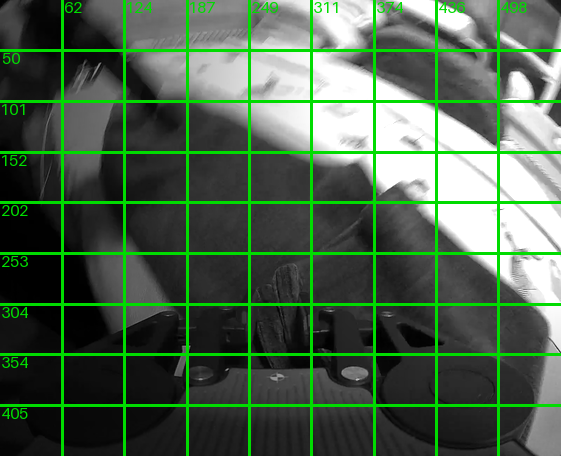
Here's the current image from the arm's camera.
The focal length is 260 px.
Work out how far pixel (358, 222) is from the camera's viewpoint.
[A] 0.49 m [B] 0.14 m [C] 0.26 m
[C] 0.26 m
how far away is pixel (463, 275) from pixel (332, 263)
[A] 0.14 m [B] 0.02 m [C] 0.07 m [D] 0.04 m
[A] 0.14 m
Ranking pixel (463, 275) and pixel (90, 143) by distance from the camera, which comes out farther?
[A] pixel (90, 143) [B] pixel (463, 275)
[A] pixel (90, 143)
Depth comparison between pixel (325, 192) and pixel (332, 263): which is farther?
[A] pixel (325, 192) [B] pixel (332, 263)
[A] pixel (325, 192)
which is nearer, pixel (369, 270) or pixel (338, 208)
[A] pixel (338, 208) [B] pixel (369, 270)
[B] pixel (369, 270)
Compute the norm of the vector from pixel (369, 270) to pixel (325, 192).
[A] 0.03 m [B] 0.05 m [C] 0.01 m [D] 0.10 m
[D] 0.10 m
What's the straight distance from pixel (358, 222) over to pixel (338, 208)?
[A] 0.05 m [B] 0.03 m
[B] 0.03 m
